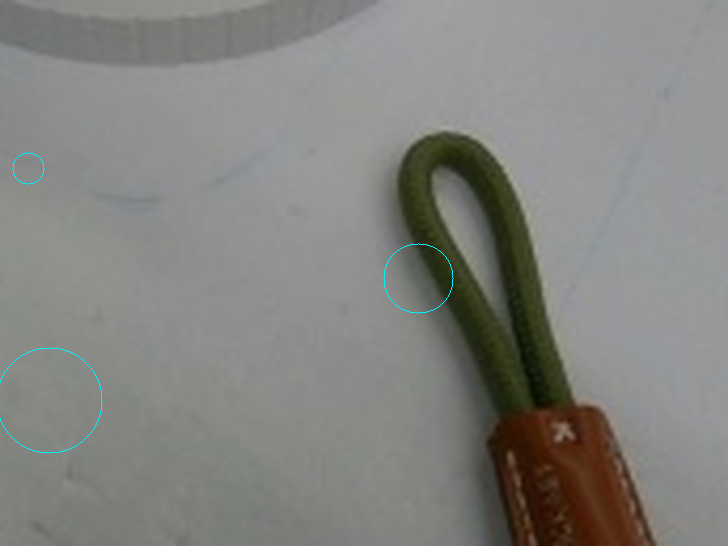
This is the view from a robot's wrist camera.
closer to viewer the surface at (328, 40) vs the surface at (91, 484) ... The surface at (91, 484).
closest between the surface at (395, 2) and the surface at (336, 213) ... The surface at (336, 213).
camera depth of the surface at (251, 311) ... 18.7 cm.
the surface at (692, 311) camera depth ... 20.2 cm.
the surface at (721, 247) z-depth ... 21.0 cm.
